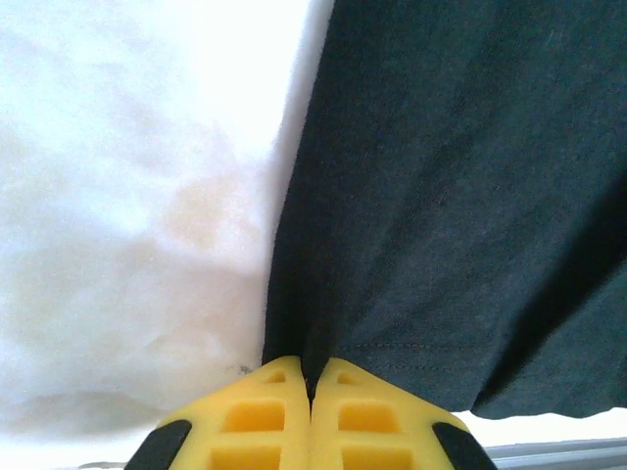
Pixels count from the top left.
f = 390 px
**Question:** I need to know which is nearer the camera, the spot at column 506, row 363 or the black t-shirt at column 451, row 196.
[A] the black t-shirt at column 451, row 196 [B] the spot at column 506, row 363
**Answer:** [A] the black t-shirt at column 451, row 196

**Question:** Quick check: how far is the black t-shirt at column 451, row 196 from the spot at column 572, row 398?
[A] 92 mm [B] 132 mm
**Answer:** [B] 132 mm

**Question:** how far apart the spot at column 358, row 52 and the spot at column 506, row 363
[A] 13 mm [B] 121 mm [C] 27 mm [D] 57 mm
**Answer:** [B] 121 mm

**Question:** How far is the spot at column 166, row 73 from me, looking through this camera?
[A] 121 mm [B] 61 mm [C] 31 mm
**Answer:** [B] 61 mm

**Question:** what is distance of the spot at column 373, row 330 to the camera
[A] 688 mm [B] 365 mm [C] 103 mm [D] 194 mm
**Answer:** [C] 103 mm

**Question:** The spot at column 199, row 271 and the spot at column 572, row 398: which of them is farther from the lens?
[A] the spot at column 199, row 271 [B] the spot at column 572, row 398
**Answer:** [B] the spot at column 572, row 398

**Question:** Distance of the spot at column 154, row 116 from the lens?
[A] 276 mm [B] 62 mm [C] 131 mm [D] 30 mm
**Answer:** [B] 62 mm

**Question:** Please compute the straight-line distance between the spot at column 166, row 73 and the spot at column 199, row 271.
[A] 162 mm [B] 77 mm [C] 37 mm [D] 18 mm
**Answer:** [C] 37 mm

